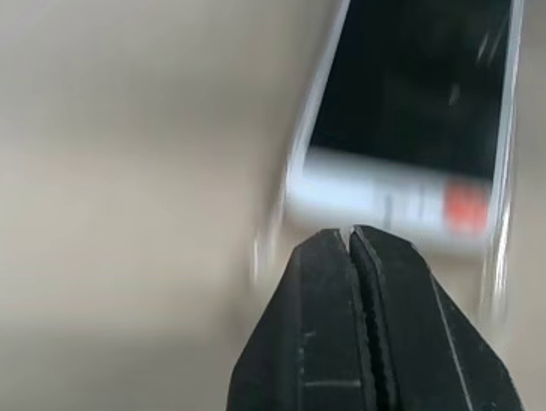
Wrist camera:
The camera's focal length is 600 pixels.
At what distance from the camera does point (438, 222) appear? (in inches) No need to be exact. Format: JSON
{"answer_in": 6}
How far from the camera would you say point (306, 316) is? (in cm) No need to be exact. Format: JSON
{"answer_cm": 7}
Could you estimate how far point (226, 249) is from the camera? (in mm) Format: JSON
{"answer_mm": 149}
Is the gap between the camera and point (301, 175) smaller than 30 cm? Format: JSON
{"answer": true}
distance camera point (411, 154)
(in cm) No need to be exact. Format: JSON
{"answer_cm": 16}
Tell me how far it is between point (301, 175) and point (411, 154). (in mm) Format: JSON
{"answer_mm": 30}
